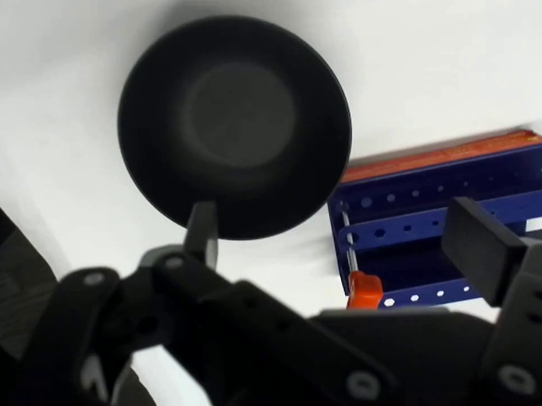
What's the distance between the point at [173, 170] and the black bowl near [238, 113]? Don't use digits.
Answer:
Eight centimetres
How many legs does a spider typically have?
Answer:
A spider typically has eight legs.
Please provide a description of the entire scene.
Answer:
A round black bowl rests on a white surface, beside a dark blue rack with rows of holes. An orange-handled tool with a thin metal shaft lies at the rack, and a reddish-orange strip runs along its upper edge. Black gripper parts occupy the lower portion of the view.
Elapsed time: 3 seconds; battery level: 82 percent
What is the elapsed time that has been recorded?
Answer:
3 seconds
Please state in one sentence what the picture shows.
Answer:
The picture shows a black gripper above a white surface that holds a black bowl and a blue rack with an orange-handled tool.
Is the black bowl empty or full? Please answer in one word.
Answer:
Empty
